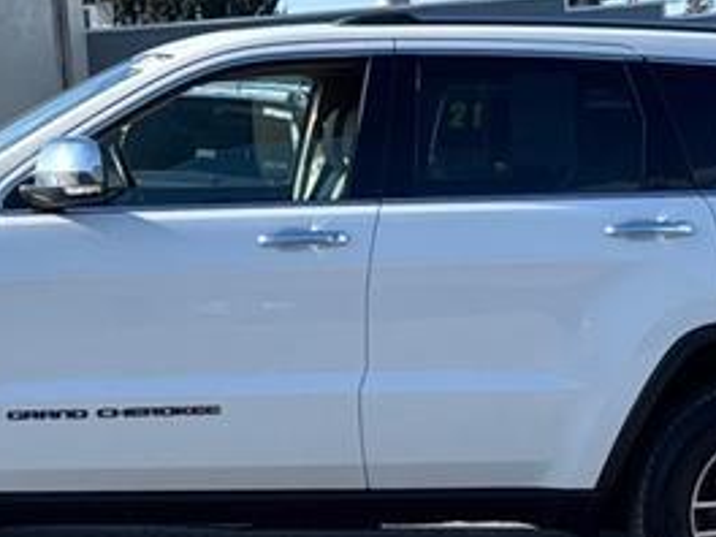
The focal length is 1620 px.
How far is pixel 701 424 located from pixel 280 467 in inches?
53.1

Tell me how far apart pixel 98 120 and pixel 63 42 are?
96.2 feet

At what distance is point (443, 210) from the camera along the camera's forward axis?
16.7 ft

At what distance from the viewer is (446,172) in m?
5.19

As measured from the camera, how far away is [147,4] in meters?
67.2

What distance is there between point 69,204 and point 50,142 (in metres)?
0.20

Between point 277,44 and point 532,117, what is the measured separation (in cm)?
85

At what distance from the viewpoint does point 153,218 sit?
5.02m

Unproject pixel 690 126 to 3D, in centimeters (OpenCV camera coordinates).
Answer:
(107, -45, 531)

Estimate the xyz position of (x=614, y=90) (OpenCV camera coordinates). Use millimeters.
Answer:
(824, -568, 5327)

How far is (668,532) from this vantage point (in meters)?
5.20

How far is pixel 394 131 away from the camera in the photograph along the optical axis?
5204mm

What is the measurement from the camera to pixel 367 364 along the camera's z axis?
504 cm

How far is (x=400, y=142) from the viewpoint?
519 cm

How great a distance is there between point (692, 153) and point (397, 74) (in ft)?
3.21

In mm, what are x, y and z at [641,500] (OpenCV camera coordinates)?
(912, 748, 5213)

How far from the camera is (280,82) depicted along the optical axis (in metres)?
5.24

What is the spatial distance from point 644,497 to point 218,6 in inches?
2548
